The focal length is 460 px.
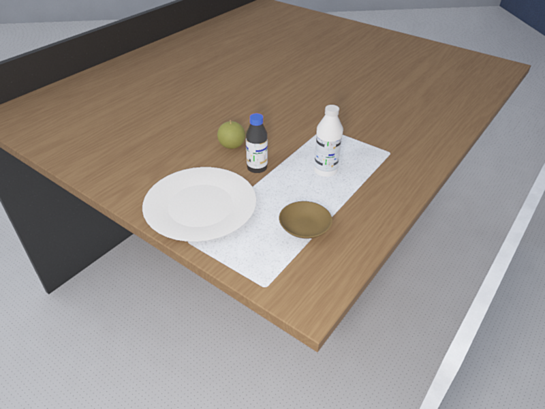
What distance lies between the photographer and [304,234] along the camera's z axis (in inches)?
37.64

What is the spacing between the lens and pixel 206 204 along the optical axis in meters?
1.022

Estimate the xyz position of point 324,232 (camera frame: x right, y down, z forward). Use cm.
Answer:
(10.5, 5.7, 92.8)

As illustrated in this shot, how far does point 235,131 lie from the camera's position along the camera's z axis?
1.152 meters

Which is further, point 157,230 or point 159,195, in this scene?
point 159,195

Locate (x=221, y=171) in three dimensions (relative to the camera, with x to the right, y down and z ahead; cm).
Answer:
(-12.3, -7.9, 109.8)

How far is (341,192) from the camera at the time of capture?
106.6cm

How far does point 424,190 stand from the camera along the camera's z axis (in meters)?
1.075

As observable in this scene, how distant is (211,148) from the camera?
1197 mm

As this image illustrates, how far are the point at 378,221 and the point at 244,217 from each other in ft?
0.953

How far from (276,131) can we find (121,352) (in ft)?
3.194

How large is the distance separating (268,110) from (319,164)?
334mm

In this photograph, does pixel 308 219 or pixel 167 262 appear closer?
pixel 308 219

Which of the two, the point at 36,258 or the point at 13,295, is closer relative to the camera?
the point at 36,258

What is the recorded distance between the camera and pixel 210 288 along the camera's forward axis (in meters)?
1.836

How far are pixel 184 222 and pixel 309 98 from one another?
24.98 inches

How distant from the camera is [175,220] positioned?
0.983 metres

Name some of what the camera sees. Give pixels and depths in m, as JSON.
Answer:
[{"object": "plate", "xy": [199, 204], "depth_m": 1.024}, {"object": "bottle", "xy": [257, 144], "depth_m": 1.064}, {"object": "bowl", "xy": [305, 219], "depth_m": 0.989}]
